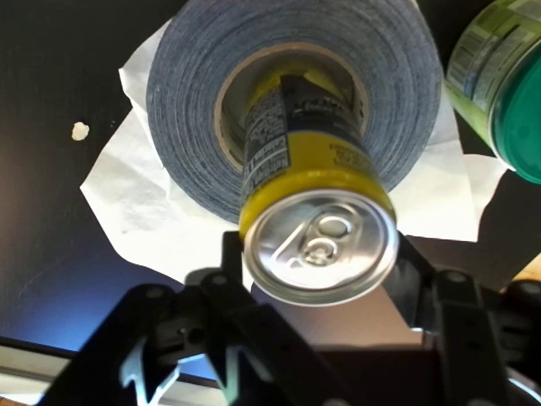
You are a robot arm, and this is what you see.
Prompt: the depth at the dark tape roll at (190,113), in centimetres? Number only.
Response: 22.2

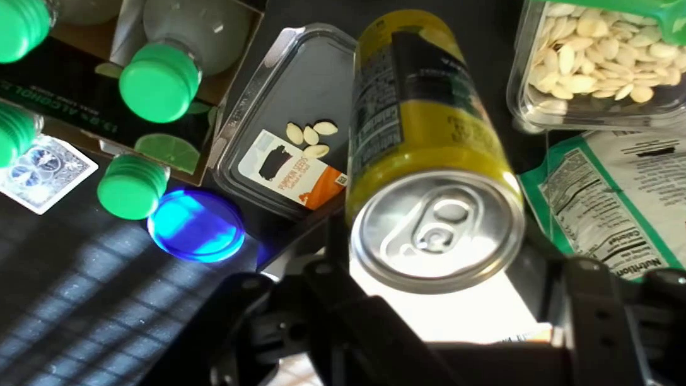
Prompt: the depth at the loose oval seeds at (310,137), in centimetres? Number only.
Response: 38.1

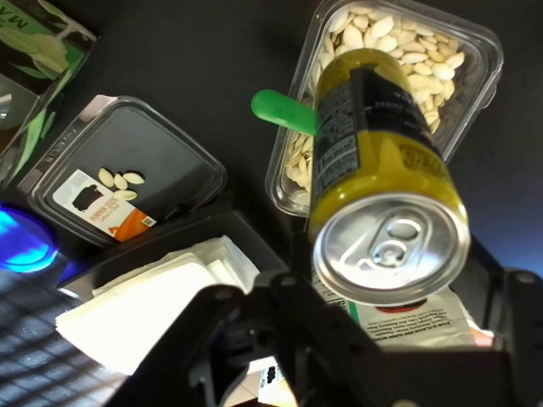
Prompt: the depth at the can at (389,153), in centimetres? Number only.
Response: 13.7

